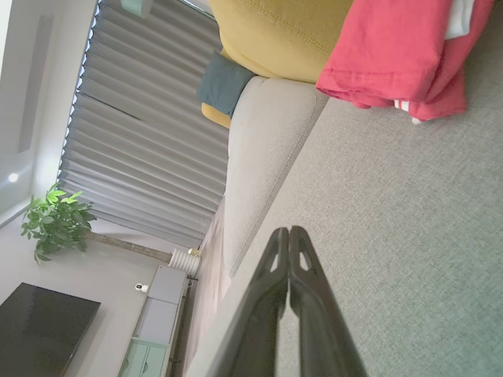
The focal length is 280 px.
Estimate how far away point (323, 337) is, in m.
0.062
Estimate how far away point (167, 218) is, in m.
4.065
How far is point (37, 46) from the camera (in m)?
2.653
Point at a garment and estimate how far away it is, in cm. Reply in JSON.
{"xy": [394, 50], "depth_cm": 17.8}
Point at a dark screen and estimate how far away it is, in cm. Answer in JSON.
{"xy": [15, 338], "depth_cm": 205.7}
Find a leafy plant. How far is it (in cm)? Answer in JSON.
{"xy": [58, 219], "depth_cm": 291.2}
